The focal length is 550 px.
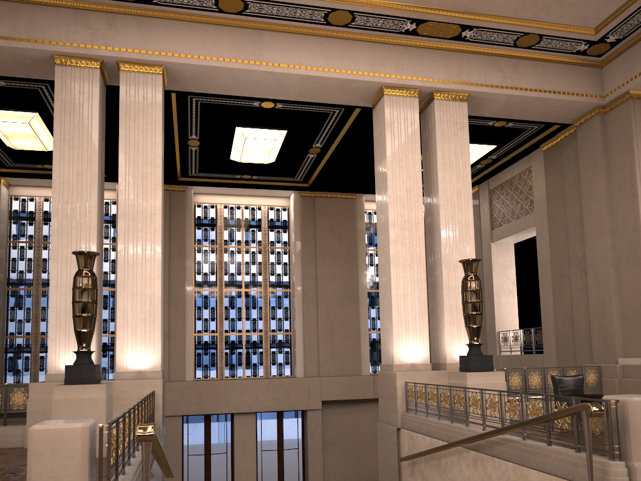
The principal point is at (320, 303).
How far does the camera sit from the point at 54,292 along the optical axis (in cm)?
881

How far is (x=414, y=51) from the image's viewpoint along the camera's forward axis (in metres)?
10.5

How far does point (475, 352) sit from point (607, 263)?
4.47 m

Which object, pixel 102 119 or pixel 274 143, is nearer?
pixel 102 119

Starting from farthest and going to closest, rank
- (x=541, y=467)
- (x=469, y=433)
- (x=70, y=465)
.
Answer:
(x=469, y=433)
(x=541, y=467)
(x=70, y=465)

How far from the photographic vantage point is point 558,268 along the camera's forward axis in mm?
13080

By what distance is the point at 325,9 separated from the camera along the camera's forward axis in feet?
31.3

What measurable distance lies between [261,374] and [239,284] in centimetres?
283

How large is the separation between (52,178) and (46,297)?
7.66m

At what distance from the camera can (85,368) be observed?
744cm

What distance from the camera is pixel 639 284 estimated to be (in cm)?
1070

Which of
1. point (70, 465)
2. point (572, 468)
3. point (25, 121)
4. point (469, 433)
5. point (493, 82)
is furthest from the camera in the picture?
point (25, 121)

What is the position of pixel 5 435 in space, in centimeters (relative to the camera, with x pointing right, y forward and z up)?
(-476, 832, -199)

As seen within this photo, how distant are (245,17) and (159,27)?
1491 millimetres

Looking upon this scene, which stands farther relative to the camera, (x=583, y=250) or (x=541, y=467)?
(x=583, y=250)

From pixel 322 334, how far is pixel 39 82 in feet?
31.7

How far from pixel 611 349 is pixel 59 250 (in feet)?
34.6

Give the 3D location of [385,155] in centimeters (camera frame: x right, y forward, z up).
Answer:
(123, 1043, 281)

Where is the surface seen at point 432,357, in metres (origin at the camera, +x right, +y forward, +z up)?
(2.20, 10.81, -1.05)

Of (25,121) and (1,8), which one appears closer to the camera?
(1,8)

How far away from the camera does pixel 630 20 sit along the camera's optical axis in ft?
33.0

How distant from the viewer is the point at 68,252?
892cm

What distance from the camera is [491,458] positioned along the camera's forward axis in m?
6.64
